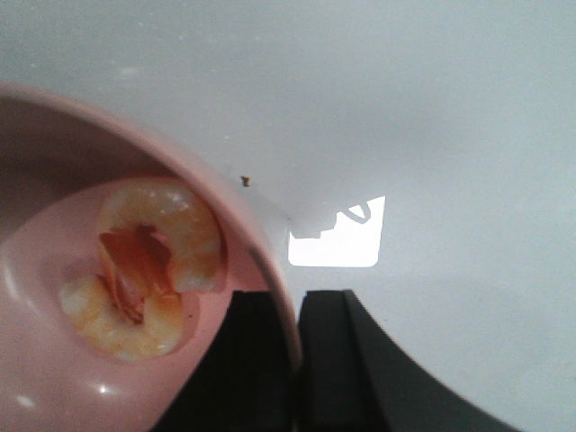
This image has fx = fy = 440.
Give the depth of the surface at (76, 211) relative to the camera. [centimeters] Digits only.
15

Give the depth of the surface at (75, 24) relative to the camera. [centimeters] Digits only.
14

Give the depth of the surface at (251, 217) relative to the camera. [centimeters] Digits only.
16

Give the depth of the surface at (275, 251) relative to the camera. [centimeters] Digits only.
16

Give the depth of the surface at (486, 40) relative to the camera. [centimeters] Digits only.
15

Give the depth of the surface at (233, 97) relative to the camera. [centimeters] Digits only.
15

